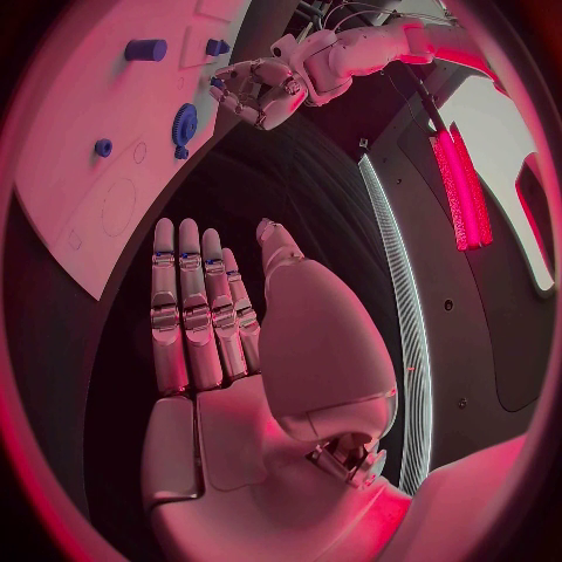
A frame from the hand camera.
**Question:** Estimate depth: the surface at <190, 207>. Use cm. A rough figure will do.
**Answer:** The depth is 32 centimeters.

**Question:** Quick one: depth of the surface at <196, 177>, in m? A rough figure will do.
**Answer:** About 0.35 meters.

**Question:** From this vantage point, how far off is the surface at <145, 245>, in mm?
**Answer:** Somewhere near 233 millimeters.

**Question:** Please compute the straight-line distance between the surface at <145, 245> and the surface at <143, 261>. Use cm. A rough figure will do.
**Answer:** Roughly 3 centimeters.

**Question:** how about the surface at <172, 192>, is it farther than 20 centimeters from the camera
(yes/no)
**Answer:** Yes.

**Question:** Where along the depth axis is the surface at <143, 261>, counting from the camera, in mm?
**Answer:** It's about 226 millimeters away.

